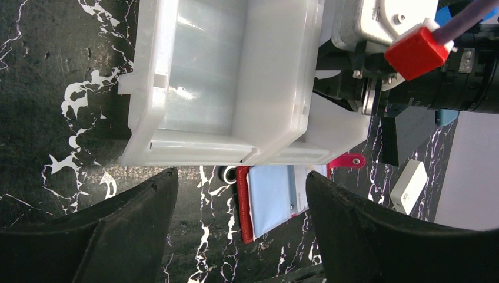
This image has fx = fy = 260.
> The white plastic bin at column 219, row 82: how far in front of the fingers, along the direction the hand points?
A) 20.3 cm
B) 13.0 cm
B
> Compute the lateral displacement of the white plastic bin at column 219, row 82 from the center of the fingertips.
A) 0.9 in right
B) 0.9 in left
B
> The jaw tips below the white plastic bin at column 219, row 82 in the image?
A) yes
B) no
A
